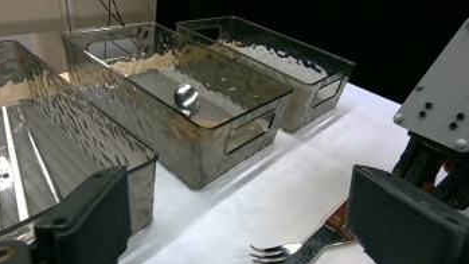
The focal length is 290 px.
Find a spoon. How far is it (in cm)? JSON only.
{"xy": [186, 94], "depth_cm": 39.8}
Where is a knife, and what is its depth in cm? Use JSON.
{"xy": [332, 235], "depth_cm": 27.1}
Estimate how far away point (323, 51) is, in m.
0.48
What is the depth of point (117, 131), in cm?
24.2
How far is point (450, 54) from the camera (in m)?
0.20
